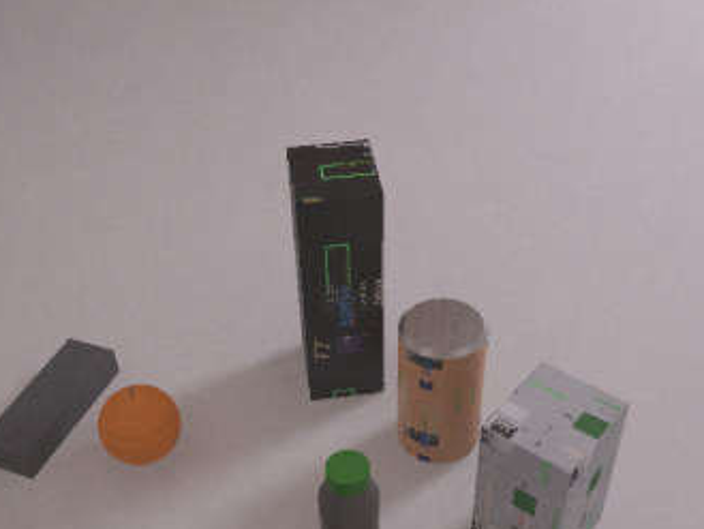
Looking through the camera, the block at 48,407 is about 77.7 cm away.
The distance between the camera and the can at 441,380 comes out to 69.0 cm.
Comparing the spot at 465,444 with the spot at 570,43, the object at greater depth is the spot at 570,43.
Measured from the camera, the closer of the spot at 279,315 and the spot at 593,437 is the spot at 593,437.
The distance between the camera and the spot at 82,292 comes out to 93.3 cm.
